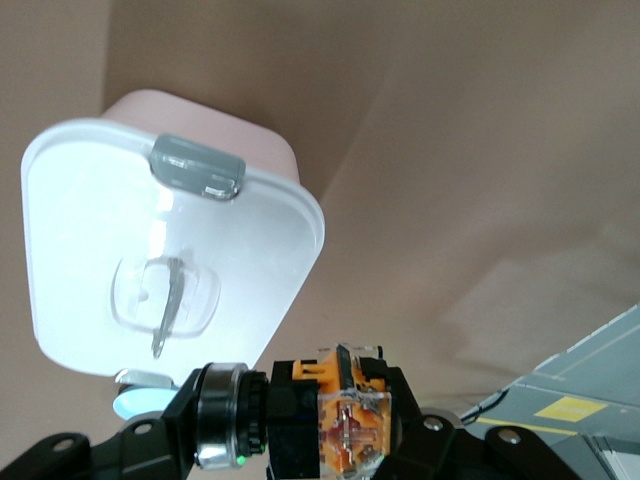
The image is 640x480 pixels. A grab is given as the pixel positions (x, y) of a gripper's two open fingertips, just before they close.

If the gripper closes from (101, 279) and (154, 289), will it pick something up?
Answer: No

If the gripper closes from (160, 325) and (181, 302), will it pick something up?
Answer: No

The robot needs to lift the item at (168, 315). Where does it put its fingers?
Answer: [[152, 308], [187, 315]]

